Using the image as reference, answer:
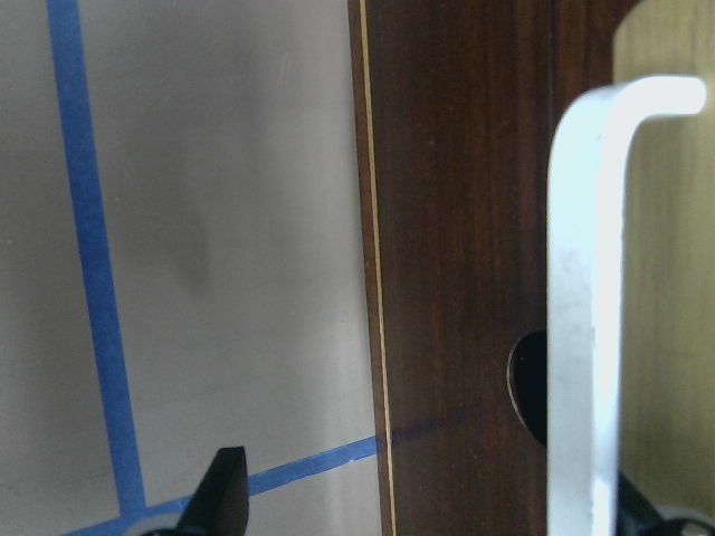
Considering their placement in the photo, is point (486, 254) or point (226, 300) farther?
point (226, 300)

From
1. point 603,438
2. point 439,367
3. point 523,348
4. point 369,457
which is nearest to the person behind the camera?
point 603,438

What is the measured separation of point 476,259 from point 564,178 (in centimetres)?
8.2

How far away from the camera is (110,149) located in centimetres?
19.8

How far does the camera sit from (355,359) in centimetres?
26.0

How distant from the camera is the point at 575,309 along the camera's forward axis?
0.108m

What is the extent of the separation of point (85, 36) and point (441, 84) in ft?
0.433

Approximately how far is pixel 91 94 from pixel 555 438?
19.3cm

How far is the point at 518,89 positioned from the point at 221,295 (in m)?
0.143

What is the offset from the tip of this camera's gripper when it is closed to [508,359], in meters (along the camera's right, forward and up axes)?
(0.039, 0.018, 0.027)

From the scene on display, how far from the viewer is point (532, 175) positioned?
6.23 inches

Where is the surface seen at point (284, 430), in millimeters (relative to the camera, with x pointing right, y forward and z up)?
(-36, 244, -76)

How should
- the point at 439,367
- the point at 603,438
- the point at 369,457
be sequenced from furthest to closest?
the point at 369,457
the point at 439,367
the point at 603,438

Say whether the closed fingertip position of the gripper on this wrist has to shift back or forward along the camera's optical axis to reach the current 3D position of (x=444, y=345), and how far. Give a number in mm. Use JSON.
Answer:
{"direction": "forward", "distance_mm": 48}

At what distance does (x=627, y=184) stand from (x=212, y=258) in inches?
6.32

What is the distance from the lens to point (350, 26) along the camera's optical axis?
9.36 inches

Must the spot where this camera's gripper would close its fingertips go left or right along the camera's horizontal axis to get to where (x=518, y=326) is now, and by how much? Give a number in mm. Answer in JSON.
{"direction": "right", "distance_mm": 40}

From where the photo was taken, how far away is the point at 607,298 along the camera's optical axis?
0.104 metres

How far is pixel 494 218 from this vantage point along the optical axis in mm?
175

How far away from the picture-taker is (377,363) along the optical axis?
0.848 ft

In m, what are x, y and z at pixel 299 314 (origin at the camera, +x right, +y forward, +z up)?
(-0.028, 0.243, -0.021)

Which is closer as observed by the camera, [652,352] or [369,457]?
[652,352]

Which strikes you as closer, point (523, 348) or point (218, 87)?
point (523, 348)

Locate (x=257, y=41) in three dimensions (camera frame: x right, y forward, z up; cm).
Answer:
(-4.4, 22.1, 9.7)

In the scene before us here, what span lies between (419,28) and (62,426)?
20.4cm

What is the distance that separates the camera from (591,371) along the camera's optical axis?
0.107 m

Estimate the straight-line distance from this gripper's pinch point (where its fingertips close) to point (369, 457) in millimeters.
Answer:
116
